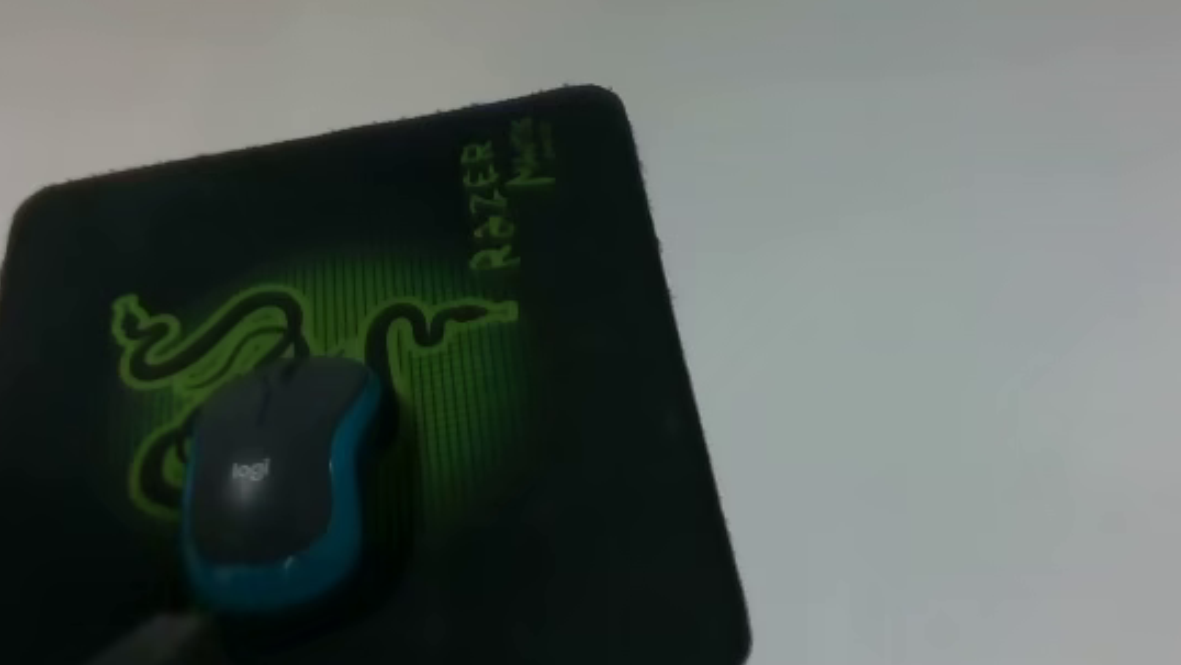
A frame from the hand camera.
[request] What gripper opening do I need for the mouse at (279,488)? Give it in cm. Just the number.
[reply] 5.3
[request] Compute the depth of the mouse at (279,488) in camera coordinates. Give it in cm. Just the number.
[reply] 39.3
